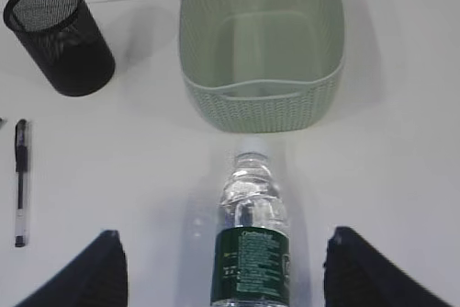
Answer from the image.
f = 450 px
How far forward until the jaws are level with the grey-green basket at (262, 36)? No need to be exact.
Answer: 44 cm
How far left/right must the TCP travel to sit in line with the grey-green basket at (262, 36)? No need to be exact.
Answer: Right by 6 cm
